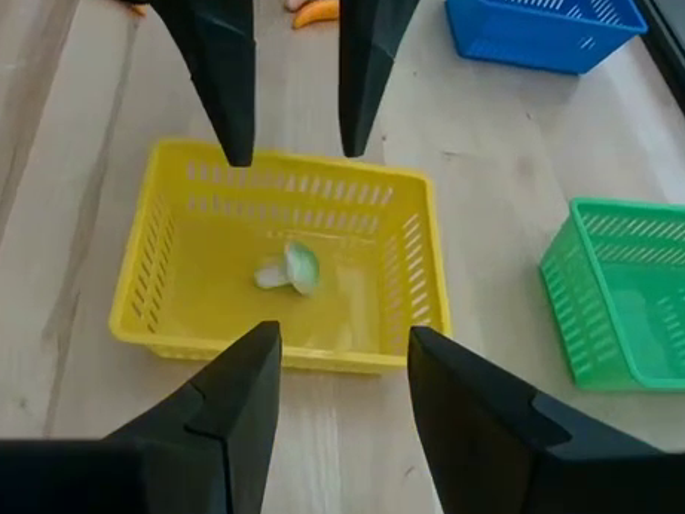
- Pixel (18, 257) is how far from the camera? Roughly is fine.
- Measured from the camera, pixel (18, 257) is 25 centimetres away.
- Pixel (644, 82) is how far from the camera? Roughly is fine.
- Measured from the camera, pixel (644, 82) is 48 centimetres away.
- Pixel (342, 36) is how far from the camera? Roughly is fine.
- Measured from the camera, pixel (342, 36) is 15 centimetres away.
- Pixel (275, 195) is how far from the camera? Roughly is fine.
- Measured from the camera, pixel (275, 195) is 28 centimetres away.
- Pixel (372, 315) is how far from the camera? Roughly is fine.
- Measured from the camera, pixel (372, 315) is 28 centimetres away.
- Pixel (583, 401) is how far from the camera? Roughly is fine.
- Measured from the camera, pixel (583, 401) is 30 centimetres away.
